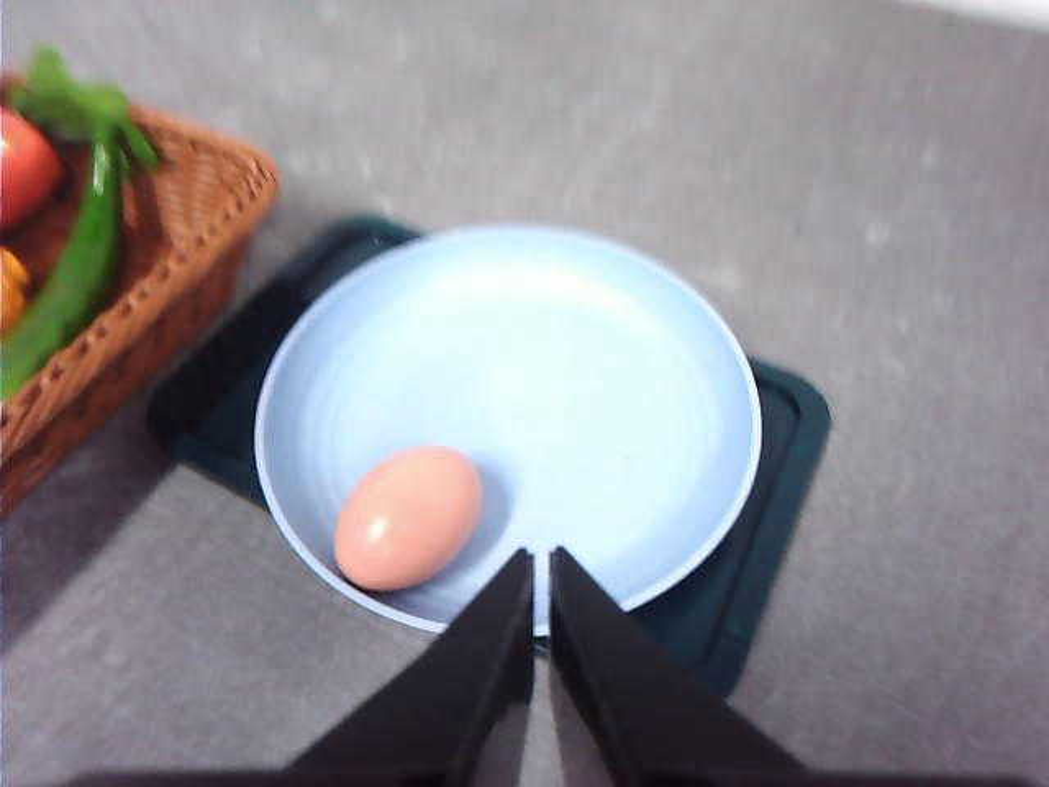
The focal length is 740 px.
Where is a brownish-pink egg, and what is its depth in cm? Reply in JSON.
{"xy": [408, 518], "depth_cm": 25.1}
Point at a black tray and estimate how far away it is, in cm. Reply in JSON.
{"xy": [771, 492], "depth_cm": 29.9}
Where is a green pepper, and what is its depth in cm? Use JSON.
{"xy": [74, 271], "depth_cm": 33.0}
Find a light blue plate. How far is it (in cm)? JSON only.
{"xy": [541, 377], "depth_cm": 33.2}
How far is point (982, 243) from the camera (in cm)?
39.7
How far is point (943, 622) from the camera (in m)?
0.274
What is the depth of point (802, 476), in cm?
30.3
